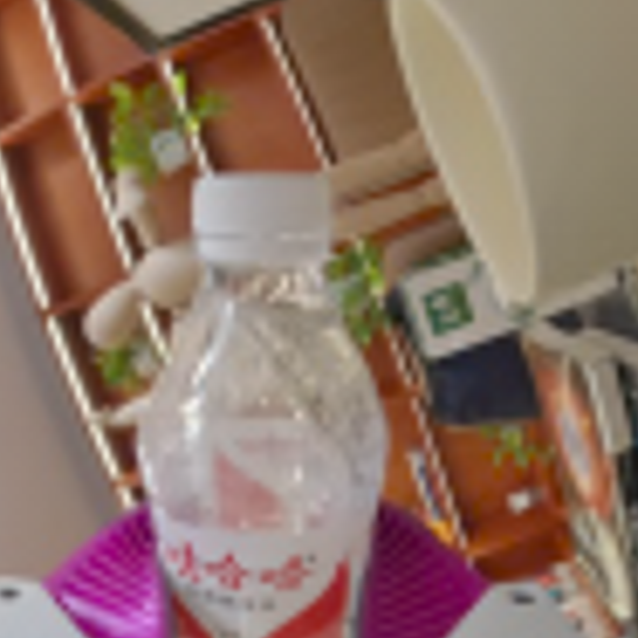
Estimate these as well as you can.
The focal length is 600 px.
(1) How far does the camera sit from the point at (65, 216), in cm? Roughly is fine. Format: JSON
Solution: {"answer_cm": 248}
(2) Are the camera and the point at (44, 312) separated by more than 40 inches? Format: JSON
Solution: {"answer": true}
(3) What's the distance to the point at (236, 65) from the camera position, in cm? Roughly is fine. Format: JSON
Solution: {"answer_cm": 229}
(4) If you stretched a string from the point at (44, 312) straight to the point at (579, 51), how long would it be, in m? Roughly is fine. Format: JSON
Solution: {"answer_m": 2.54}
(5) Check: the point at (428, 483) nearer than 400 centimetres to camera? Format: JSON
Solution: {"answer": true}
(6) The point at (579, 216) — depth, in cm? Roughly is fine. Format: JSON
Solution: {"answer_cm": 11}
